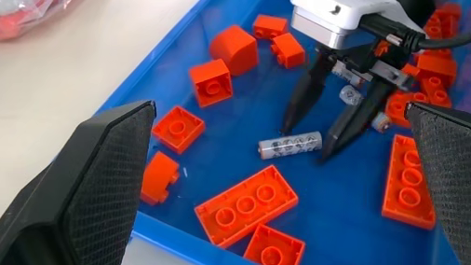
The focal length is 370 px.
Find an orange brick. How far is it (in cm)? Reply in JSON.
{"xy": [211, 76], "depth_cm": 28.1}
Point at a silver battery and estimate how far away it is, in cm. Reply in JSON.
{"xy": [308, 142], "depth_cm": 25.7}
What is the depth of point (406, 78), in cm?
23.9
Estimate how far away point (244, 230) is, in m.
0.21
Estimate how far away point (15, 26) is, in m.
0.37
